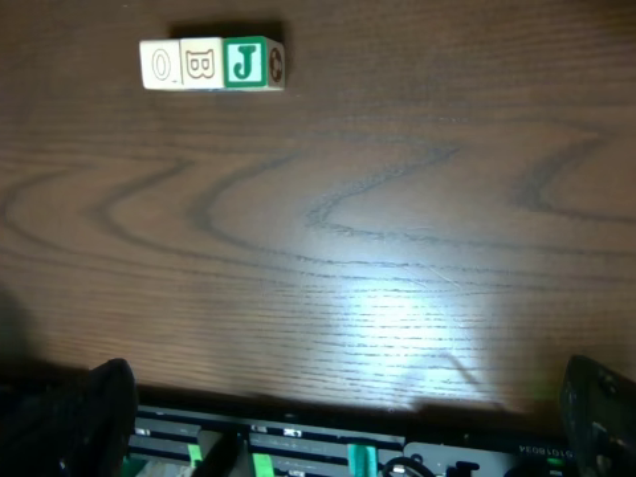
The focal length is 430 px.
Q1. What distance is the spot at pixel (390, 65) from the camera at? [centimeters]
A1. 26.9

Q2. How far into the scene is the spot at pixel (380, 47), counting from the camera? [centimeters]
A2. 26.8

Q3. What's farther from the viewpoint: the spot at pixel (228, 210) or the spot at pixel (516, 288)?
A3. spot at pixel (228, 210)

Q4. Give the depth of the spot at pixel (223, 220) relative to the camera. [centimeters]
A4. 33.9

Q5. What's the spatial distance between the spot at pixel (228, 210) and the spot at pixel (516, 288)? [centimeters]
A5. 21.5

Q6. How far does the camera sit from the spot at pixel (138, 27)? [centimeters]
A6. 31.9

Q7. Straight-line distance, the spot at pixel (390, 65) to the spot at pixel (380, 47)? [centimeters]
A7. 1.3

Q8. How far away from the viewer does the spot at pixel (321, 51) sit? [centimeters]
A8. 28.1

